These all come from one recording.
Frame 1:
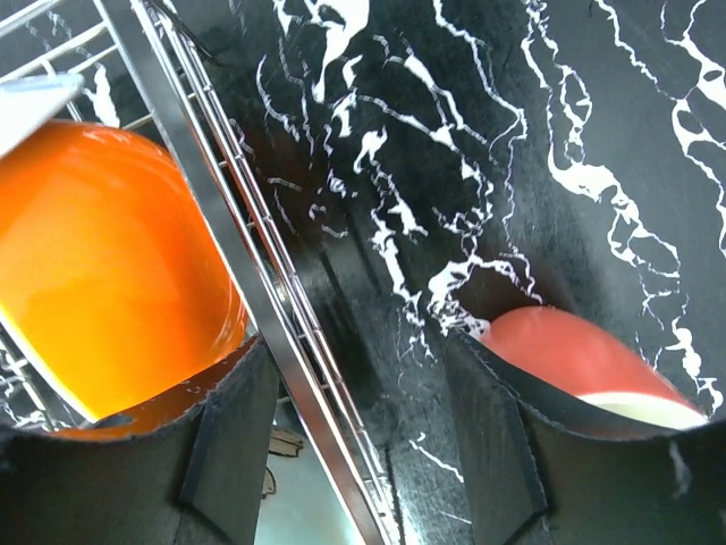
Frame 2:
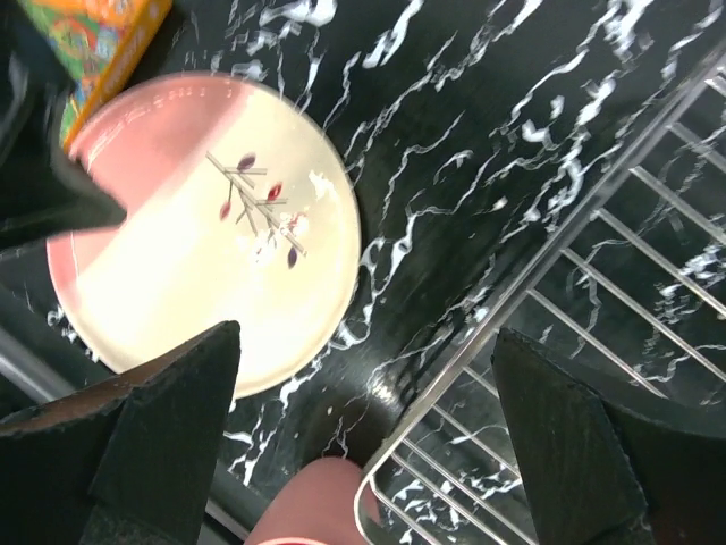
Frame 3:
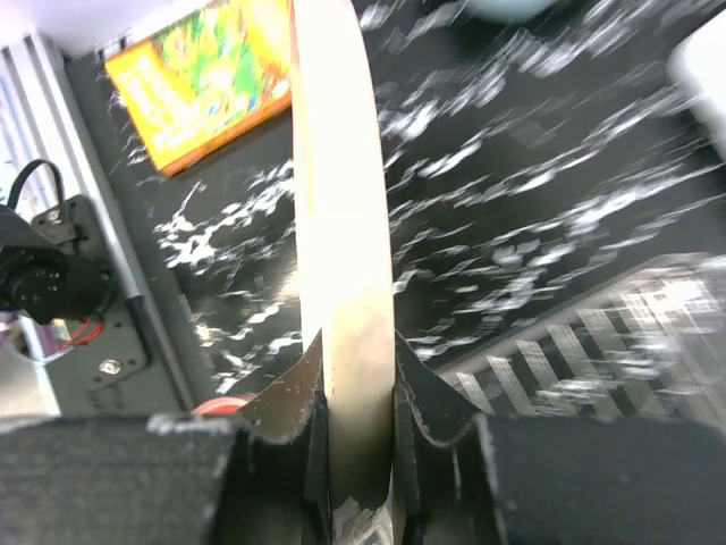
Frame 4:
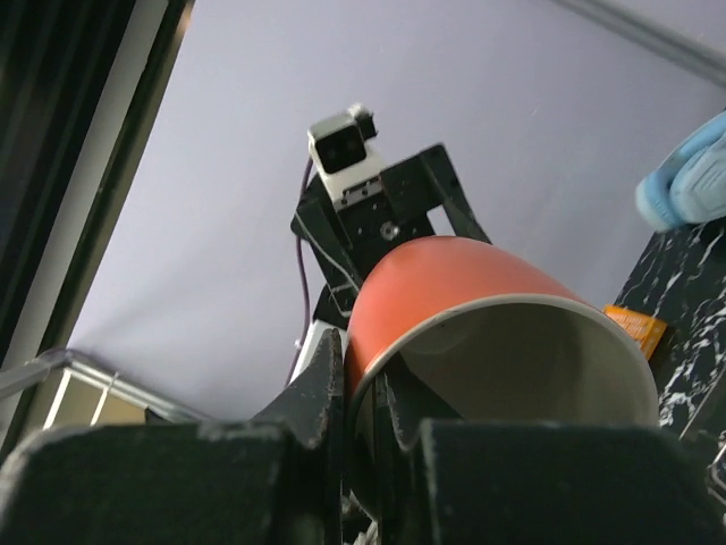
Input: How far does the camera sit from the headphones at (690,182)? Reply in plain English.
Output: The headphones at (690,182) have a depth from the camera of 59.2 centimeters.
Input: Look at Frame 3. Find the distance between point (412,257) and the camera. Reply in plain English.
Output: Point (412,257) appears at a camera distance of 42.5 centimeters.
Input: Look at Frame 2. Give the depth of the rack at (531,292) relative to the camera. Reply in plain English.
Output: The camera's distance to the rack at (531,292) comes out to 28.3 centimeters.
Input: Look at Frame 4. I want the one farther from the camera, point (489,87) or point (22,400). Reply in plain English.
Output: Comparing how far point (489,87) and point (22,400) are from the camera, the farther is point (22,400).
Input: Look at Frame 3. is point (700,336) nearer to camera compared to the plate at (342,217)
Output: No
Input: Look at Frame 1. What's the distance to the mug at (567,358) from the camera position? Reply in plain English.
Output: Judging by eye, the mug at (567,358) is 15.5 centimeters from the camera.
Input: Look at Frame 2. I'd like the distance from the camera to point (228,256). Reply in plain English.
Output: In camera coordinates, point (228,256) has a depth of 29.1 centimeters.
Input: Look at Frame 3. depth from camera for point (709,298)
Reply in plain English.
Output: The distance from the camera to point (709,298) is 38.8 centimeters.
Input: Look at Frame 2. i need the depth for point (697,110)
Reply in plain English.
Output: The depth of point (697,110) is 26.6 centimeters.
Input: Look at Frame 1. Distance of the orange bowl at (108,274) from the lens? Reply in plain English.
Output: Relative to the camera, the orange bowl at (108,274) sits at a depth of 12.4 centimeters.
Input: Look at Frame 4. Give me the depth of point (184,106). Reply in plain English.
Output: Point (184,106) lies at roughly 83.7 centimeters from the camera.
